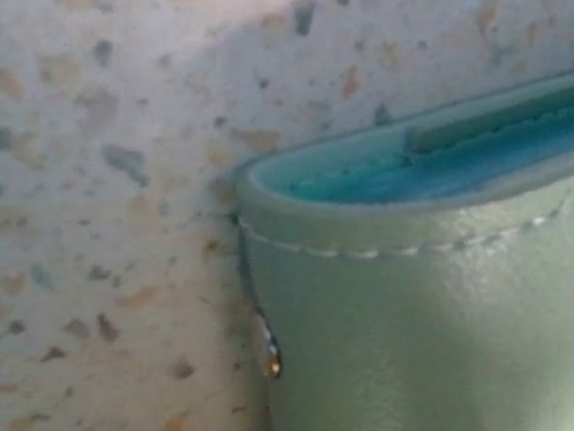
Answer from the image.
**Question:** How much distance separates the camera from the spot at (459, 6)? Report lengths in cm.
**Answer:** The depth of the spot at (459, 6) is 7.5 cm.

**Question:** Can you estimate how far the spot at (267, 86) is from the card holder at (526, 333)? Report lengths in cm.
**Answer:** Taking depth into account, the card holder at (526, 333) and the spot at (267, 86) are 3.4 cm apart.

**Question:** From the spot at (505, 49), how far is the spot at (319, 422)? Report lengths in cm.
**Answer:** The distance separating the spot at (505, 49) and the spot at (319, 422) is roughly 4.3 cm.

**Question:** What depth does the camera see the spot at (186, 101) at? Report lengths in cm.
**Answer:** By my estimate, the spot at (186, 101) is 6.3 cm from the camera.

